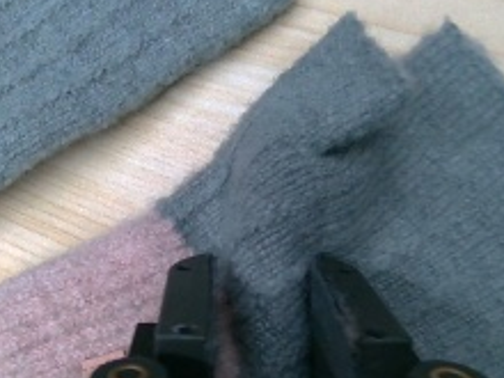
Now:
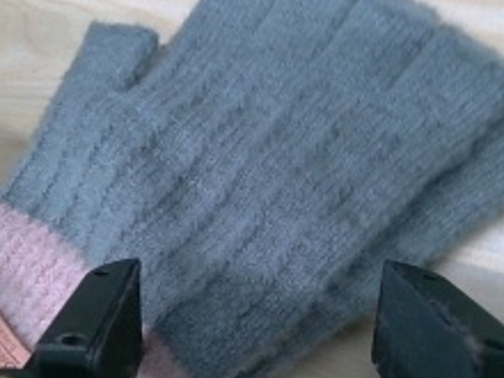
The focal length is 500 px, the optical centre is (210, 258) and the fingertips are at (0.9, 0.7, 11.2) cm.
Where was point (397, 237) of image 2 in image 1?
[138, 59]
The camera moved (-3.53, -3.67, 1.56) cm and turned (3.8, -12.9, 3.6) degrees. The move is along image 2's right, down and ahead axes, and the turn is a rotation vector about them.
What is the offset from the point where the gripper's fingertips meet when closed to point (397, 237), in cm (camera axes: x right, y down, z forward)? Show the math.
In image 1: (138, 59)
Lens distortion: small
Corrected for the turn = (138, 59) rotated by (-3.8, 12.9, -3.6) degrees = (241, 99)
Parallax in x = 241 - 397 = -156 px
Pixels from centre = 241 - 210 = 31 px
Depth = (focal length * move right - pixels from centre * move ahead) / parallax = (500 * (-3.53) - 31 * 1.56) / (-156) = (-1765 - 48.36) / (-156) = -1813.36 / (-156) = 11.6 cm
Right of the camera = (x - centre x) * depth / focal length = (397 - 210) * 11.6 / 500 = 4.3 cm
Down from the camera = (y - centre y) * depth / focal length = (237 - 258) * 11.6 / 500 = -0.5 cm
From the fingertips = (right, down, depth) - fingertips = (4.3, -0.5, 11.6) - (0.9, 0.7, 11.2) = (3.4, -1.2, 0.4) cm
Between the fingers? maybe
